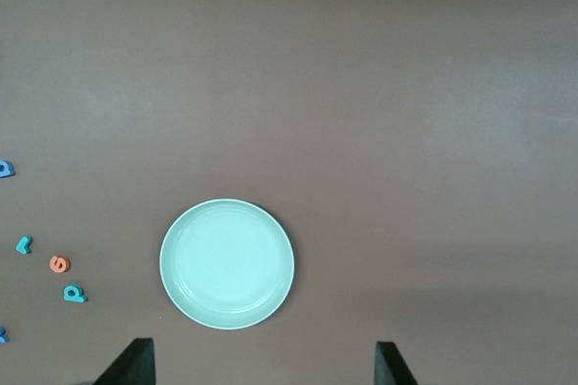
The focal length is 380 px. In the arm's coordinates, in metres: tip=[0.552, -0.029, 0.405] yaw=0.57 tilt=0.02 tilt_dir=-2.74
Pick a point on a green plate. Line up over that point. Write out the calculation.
Green plate: at (226, 263)
Going straight down, the gripper lands at: (289, 221)
Offset right in the image ≈ -0.097 m
Offset up in the image ≈ -0.064 m
Image right, in the arm's axes = (cos(yaw), sin(yaw)) = (cos(0.57), sin(0.57)) = (0.842, 0.540)
Image up, in the arm's axes = (-sin(yaw), cos(yaw)) = (-0.540, 0.842)
Move = offset right * image right + offset up * image up = -0.097 * (0.842, 0.540) + (-0.064) * (-0.540, 0.842) = (-0.047, -0.106) m
Target = tip + move = (0.552, -0.029) + (-0.047, -0.106) = (0.505, -0.135) m
Length of the move = sqrt((-0.047)^2 + (-0.106)^2) = 0.116 m
Lined up already (within 0.02 m)? 0.116 >= 0.02, so no
